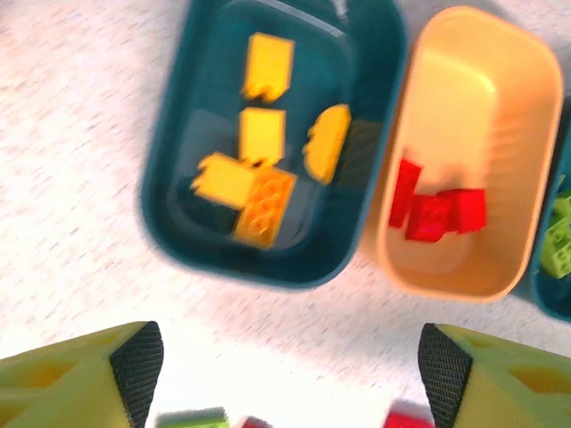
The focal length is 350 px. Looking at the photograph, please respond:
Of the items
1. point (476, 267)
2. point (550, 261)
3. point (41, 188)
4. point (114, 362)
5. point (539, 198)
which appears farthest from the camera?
point (550, 261)

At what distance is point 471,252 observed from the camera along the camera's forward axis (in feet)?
1.217

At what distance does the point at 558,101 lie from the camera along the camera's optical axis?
1.052ft

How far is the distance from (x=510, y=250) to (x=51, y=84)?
1.396 ft

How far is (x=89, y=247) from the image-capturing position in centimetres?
27.7

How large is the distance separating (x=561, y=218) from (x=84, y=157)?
48.7 cm

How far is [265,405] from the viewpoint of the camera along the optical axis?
1.077 ft

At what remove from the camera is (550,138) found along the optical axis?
32.1 centimetres

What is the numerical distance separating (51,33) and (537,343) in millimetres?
595

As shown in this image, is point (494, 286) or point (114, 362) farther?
point (494, 286)

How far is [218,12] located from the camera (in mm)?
284

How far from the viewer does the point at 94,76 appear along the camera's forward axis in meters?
0.269

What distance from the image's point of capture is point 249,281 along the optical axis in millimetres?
247

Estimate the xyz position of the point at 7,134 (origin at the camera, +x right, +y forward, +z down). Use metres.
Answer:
(-0.207, 0.256, -0.059)

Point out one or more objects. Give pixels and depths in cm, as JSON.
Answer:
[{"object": "orange tray", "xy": [500, 80], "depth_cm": 35.8}]

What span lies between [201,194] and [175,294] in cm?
8.9

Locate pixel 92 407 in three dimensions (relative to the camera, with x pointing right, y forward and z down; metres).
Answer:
(-0.036, 0.064, 0.036)

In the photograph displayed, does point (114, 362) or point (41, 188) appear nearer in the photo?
point (114, 362)
